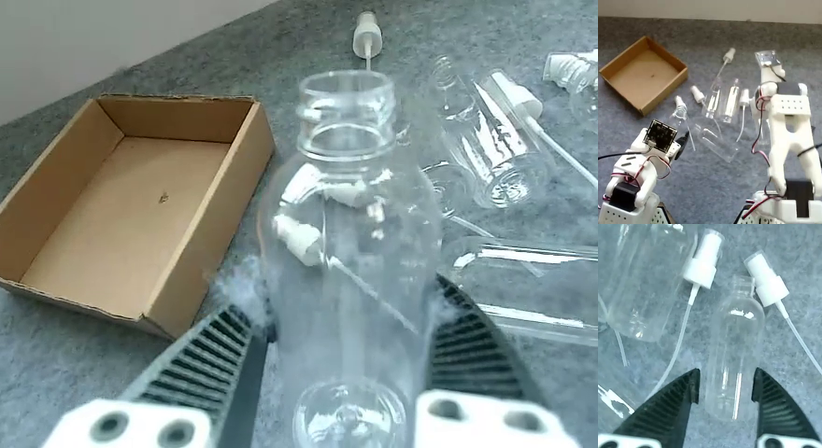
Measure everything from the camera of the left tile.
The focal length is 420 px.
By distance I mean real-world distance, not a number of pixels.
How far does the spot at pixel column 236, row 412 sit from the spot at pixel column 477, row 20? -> About 13.6 inches.
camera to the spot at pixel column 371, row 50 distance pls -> About 13.0 inches.
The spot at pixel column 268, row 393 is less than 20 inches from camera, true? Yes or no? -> Yes.
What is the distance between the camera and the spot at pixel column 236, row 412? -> About 3.6 inches.
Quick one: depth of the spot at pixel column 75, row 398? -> About 9.1 inches.
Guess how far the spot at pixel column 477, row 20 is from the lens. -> About 12.9 inches.
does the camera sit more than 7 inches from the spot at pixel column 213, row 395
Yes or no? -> No.
